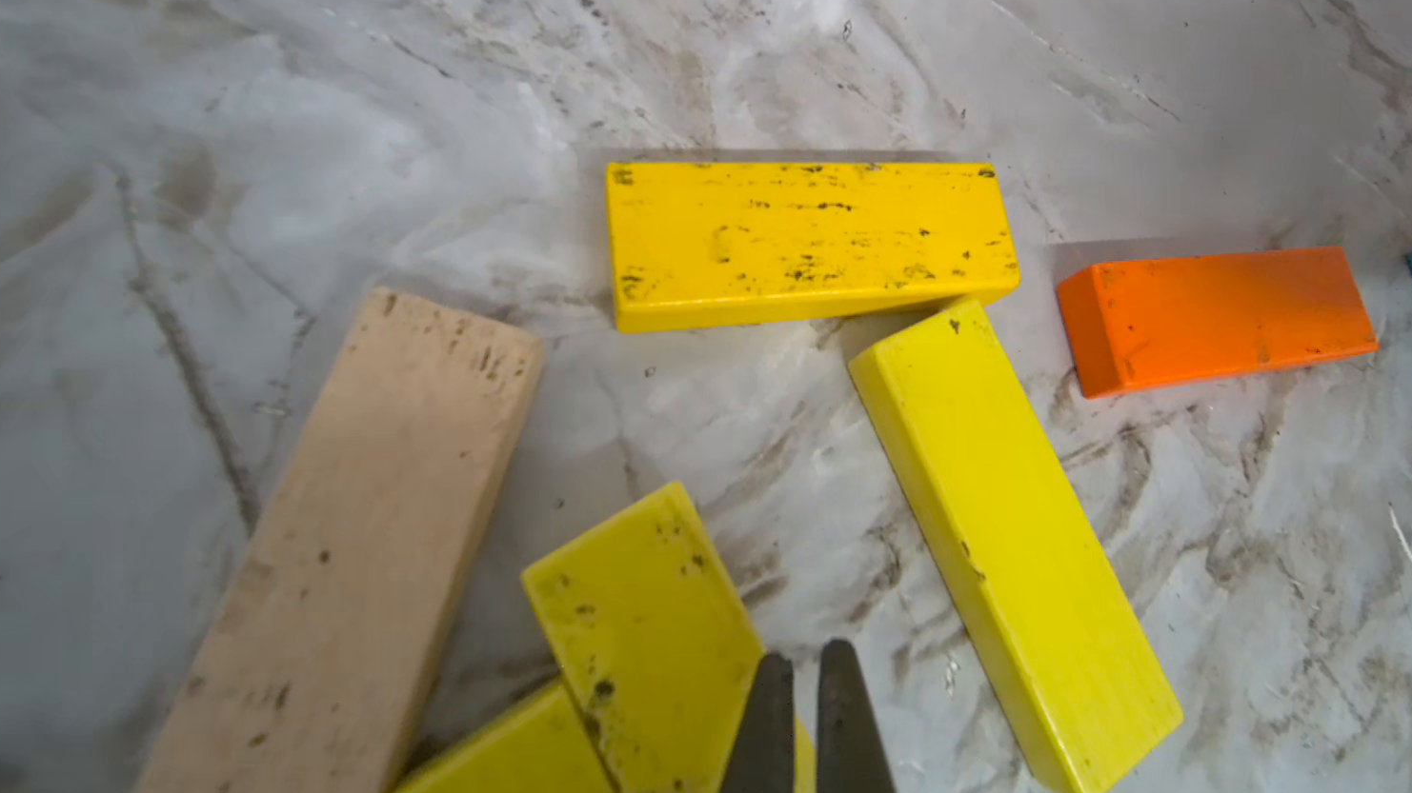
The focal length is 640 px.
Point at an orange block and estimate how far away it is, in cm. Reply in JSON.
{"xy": [1190, 317], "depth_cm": 15.7}
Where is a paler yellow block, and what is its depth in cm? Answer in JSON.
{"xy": [1038, 595], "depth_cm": 12.4}
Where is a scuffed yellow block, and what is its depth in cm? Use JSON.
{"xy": [644, 619], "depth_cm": 10.4}
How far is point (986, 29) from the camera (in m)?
0.18
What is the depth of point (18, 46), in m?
0.11
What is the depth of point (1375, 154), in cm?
22.0
